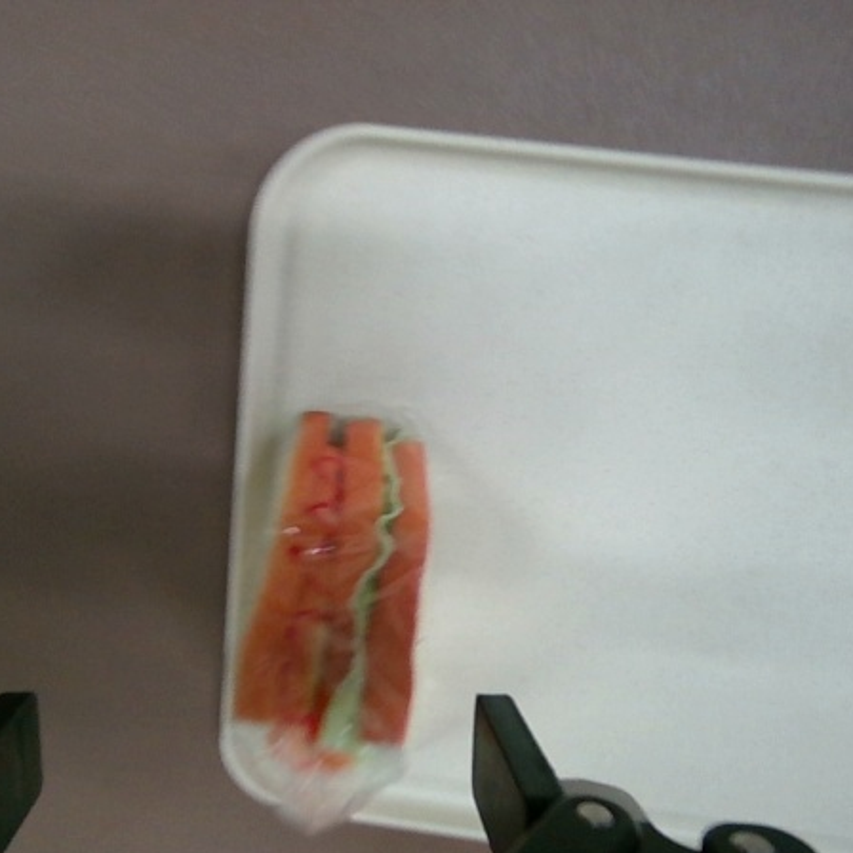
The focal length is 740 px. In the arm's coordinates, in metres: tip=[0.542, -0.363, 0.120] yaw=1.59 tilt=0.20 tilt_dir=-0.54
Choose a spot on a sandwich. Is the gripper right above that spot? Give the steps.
Sandwich: pixel (339, 600)
Spot straight below the gripper: (286, 616)
Offset right in the picture ≈ 0.014 m
Offset up in the picture ≈ 0.002 m
Picture right, in the arm's axes = (cos(yaw), sin(yaw)) = (cos(1.59), sin(1.59)) = (-0.019, 1.000)
Picture up, in the arm's axes = (-sin(yaw), cos(yaw)) = (-1.000, -0.019)
Move = offset right × picture right + offset up × picture up = 0.014 × (-0.019, 1.000) + 0.002 × (-1.000, -0.019) = (-0.002, 0.014) m
New position = tip + move = (0.542, -0.363) + (-0.002, 0.014) = (0.540, -0.349) m
Length of the move = √((-0.002)² + 0.014²) = 0.014 m
Lined up (within 0.02 m)? 0.014 < 0.02, so yes
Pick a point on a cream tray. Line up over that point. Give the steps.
Cream tray: pixel (654, 478)
Spot straight below the gripper: (286, 616)
Offset right in the picture ≈ 0.119 m
Offset up in the picture ≈ 0.014 m
Picture right, in the arm's axes = (cos(yaw), sin(yaw)) = (cos(1.59), sin(1.59)) = (-0.019, 1.000)
Picture up, in the arm's axes = (-sin(yaw), cos(yaw)) = (-1.000, -0.019)
Move = offset right × picture right + offset up × picture up = 0.119 × (-0.019, 1.000) + 0.014 × (-1.000, -0.019) = (-0.016, 0.119) m
New position = tip + move = (0.542, -0.363) + (-0.016, 0.119) = (0.526, -0.244) m
Length of the move = √((-0.016)² + 0.119²) = 0.120 m
Lined up already (within 0.02 m)? 0.120 ≥ 0.02, so no
